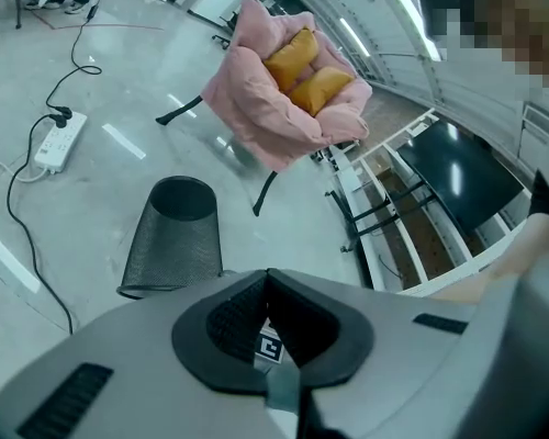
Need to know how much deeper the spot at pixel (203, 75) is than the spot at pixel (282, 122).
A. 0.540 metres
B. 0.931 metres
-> A. 0.540 metres
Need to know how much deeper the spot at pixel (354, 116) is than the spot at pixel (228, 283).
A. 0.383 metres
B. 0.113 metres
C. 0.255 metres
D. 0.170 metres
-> A. 0.383 metres
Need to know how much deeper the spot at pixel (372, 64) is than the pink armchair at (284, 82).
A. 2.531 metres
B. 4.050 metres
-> A. 2.531 metres
